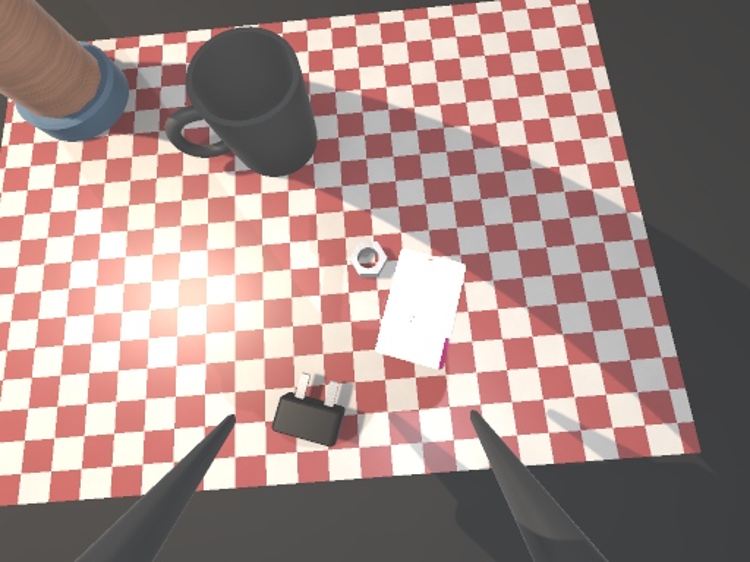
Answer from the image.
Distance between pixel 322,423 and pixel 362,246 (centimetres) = 13.1 cm
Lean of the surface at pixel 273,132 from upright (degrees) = 1°
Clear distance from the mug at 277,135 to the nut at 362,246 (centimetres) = 8.7 cm
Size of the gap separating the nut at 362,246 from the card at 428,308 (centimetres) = 0.8 cm
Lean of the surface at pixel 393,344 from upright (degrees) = 90°
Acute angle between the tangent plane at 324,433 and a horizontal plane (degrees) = 2°
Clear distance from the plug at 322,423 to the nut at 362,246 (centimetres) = 8.1 cm
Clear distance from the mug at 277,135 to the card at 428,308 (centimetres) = 11.3 cm
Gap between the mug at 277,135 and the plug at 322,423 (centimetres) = 16.5 cm
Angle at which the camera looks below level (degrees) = 79°
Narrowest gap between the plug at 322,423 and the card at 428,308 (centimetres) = 3.6 cm
